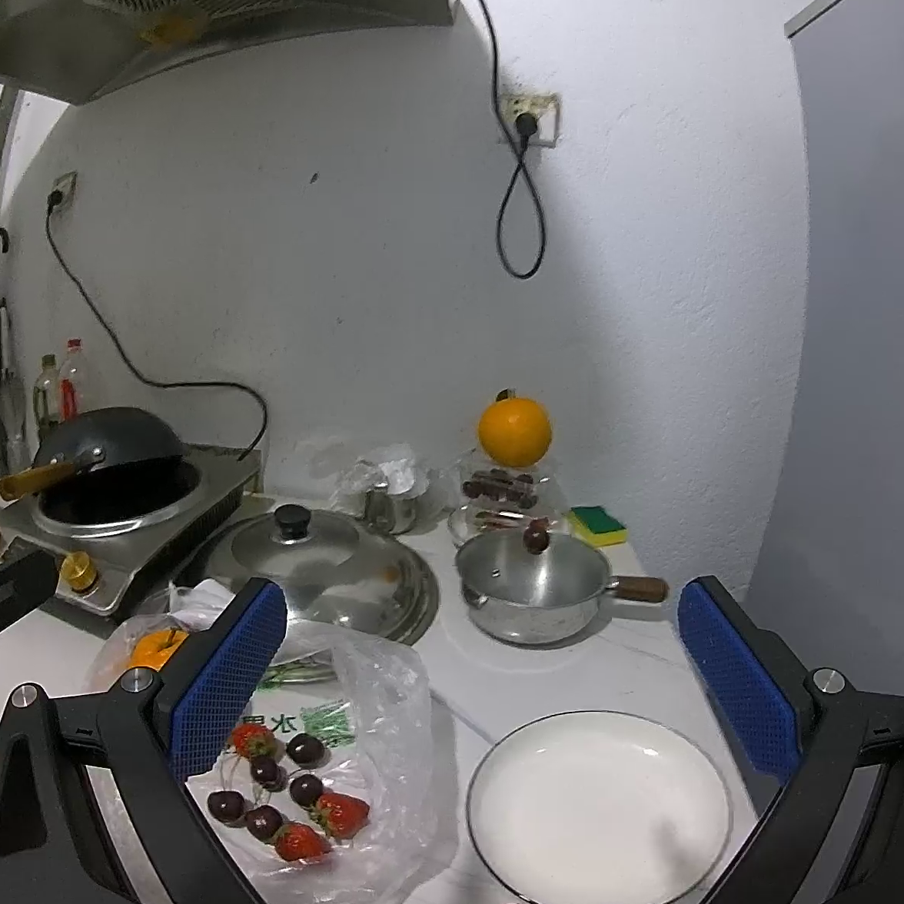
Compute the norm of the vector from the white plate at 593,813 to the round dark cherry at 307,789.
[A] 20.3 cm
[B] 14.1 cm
A
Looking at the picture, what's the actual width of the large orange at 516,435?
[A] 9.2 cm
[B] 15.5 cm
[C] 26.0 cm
A
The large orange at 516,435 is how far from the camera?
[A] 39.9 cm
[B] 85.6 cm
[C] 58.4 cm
C
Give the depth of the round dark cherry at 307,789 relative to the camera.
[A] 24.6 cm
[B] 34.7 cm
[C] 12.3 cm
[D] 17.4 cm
A
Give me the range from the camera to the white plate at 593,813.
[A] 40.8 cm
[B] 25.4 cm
B
